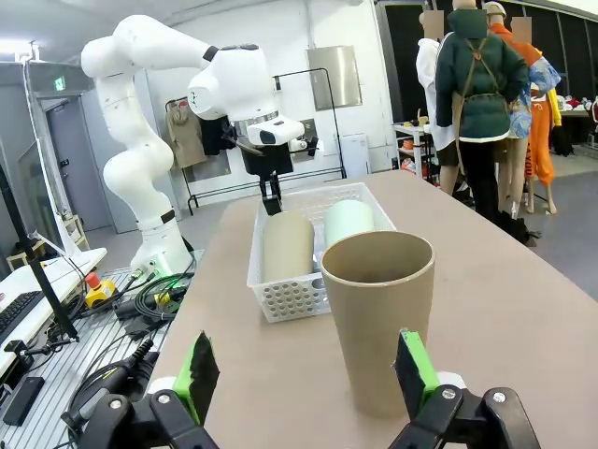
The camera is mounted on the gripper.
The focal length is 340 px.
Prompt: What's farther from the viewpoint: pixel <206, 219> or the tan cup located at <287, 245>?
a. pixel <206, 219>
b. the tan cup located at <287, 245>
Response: a

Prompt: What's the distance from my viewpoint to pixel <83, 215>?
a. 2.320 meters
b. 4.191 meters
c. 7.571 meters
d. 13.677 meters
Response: b

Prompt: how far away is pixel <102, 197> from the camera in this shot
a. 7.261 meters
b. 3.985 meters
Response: b

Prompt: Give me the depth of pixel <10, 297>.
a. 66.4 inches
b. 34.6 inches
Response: b

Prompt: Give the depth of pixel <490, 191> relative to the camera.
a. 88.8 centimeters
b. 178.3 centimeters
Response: b

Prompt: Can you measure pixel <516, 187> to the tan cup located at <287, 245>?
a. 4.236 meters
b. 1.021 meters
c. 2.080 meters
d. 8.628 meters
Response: c

